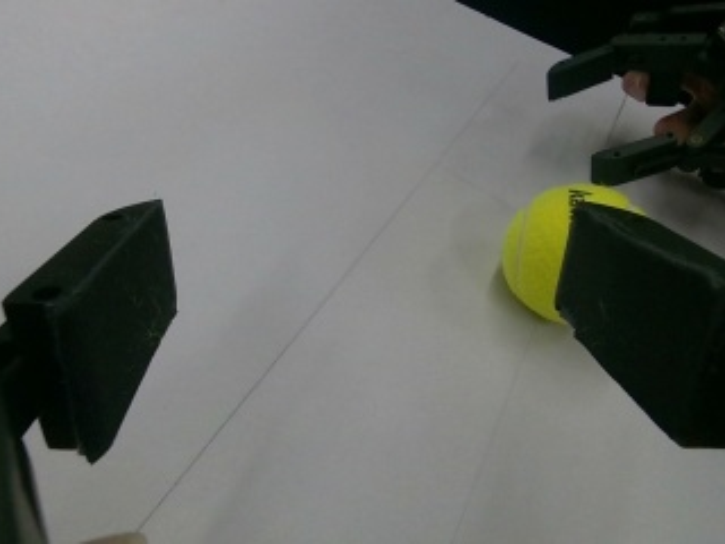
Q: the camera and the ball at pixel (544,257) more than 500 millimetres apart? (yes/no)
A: No.
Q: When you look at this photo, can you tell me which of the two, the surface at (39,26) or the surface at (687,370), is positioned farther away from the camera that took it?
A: surface at (39,26)
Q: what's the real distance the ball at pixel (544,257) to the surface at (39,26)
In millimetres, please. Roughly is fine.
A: 334
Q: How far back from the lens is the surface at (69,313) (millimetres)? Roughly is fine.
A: 66
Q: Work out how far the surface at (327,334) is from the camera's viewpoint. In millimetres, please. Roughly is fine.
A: 217
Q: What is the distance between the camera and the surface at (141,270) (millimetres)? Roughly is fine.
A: 87
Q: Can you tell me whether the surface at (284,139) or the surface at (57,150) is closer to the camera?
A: surface at (57,150)
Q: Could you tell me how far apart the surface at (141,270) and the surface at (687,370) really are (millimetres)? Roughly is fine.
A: 91
